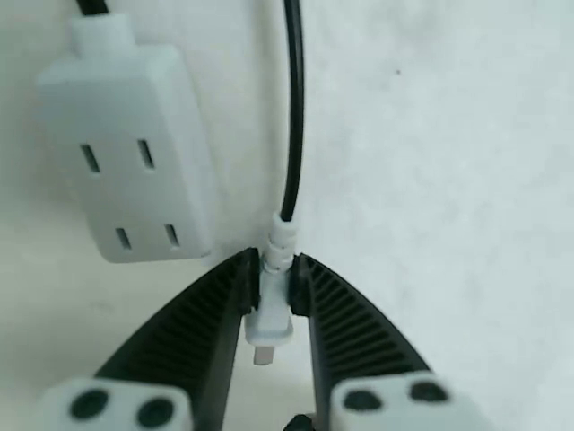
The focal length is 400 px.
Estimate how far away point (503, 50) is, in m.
0.10
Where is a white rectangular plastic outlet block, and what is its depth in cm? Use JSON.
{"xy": [134, 153], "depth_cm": 9.3}
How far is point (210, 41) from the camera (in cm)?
9.5
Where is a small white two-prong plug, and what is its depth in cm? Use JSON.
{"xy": [267, 315], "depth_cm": 13.0}
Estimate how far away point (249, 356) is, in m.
0.16
